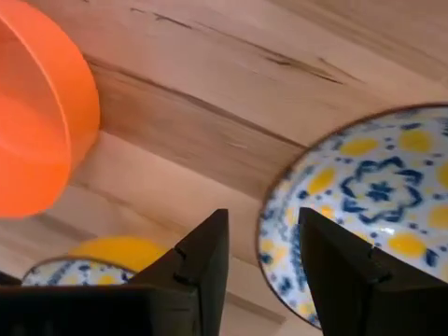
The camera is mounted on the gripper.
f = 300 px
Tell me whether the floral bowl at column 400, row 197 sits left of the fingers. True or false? false
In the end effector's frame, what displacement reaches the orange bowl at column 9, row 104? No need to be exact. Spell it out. left: six inches; up: one inch; forward: three inches
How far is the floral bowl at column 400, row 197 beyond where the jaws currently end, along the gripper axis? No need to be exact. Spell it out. two inches
